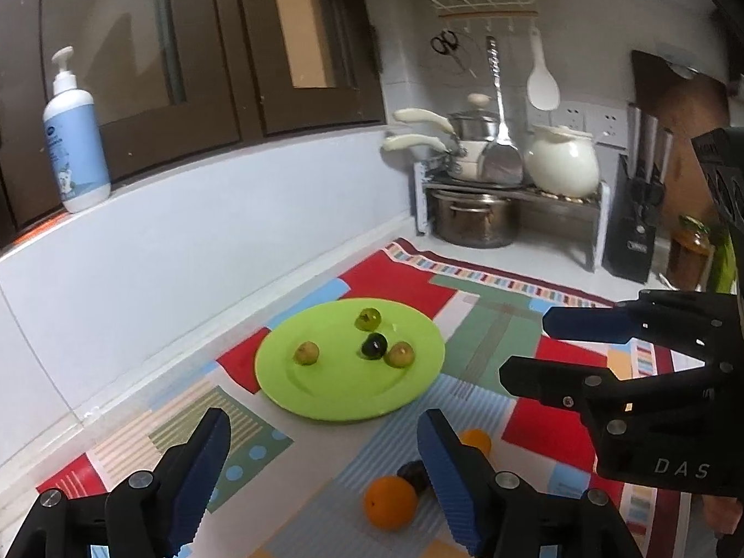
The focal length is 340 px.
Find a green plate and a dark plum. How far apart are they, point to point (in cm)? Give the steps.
Green plate: at (328, 388), depth ~ 35.6 cm
Dark plum: at (375, 345), depth ~ 37.3 cm
Gap across the image ~ 6.9 cm
Depth gap = 37.3 - 35.6 = 1.7 cm
Total distance = sqrt(gap across the image**2 + depth gap**2) = sqrt(6.9**2 + 1.7**2) = 7.1 cm
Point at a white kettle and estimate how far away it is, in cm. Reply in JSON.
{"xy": [561, 166], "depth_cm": 42.5}
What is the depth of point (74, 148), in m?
0.229
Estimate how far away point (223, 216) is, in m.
0.384
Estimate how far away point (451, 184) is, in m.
0.592
